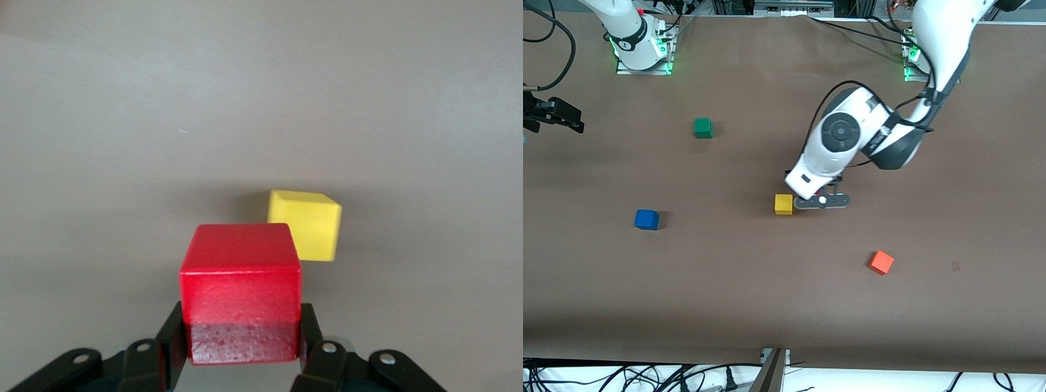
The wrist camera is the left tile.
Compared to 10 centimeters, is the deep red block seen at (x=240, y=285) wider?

no

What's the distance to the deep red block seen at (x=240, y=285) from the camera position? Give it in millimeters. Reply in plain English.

The deep red block seen at (x=240, y=285) lies at roughly 130 millimeters from the camera.

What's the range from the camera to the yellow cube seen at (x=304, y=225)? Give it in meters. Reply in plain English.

The estimated depth of the yellow cube seen at (x=304, y=225) from the camera is 0.255 meters.

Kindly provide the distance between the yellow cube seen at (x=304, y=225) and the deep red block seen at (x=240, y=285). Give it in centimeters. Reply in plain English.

Measured in 3D, the distance from the yellow cube seen at (x=304, y=225) to the deep red block seen at (x=240, y=285) is 13.3 centimeters.

